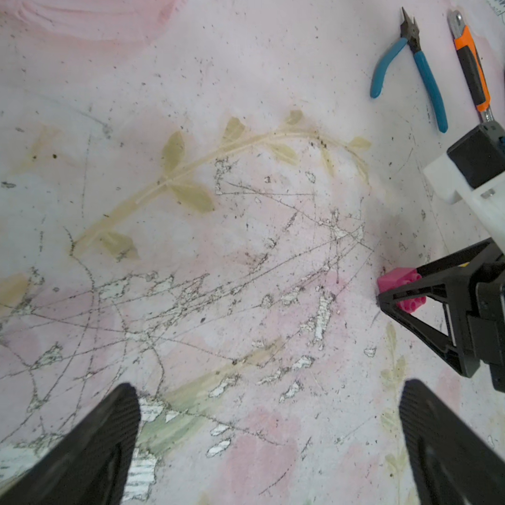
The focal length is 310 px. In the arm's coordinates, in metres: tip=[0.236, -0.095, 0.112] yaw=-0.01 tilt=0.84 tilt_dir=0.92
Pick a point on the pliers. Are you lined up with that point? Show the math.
Pliers: pixel (408, 27)
Spot straight below the gripper: (171, 345)
Gap right in the picture ≈ 0.227 m
Gap up in the picture ≈ 0.280 m
Picture right, in the arm's axes = (cos(yaw), sin(yaw)) = (cos(-0.01), sin(-0.01)) = (1.000, -0.010)
Picture up, in the arm's axes = (-sin(yaw), cos(yaw)) = (0.010, 1.000)
Move = gap right * picture right + gap up * picture up = 0.227 * (1.000, -0.010) + 0.280 * (0.010, 1.000) = (0.230, 0.278) m
Goal = tip + move = (0.236, -0.095) + (0.230, 0.278) = (0.466, 0.183) m
Length of the move = sqrt(0.230^2 + 0.278^2) = 0.361 m
Lined up (within 0.02 m)? 0.361 >= 0.02, so no
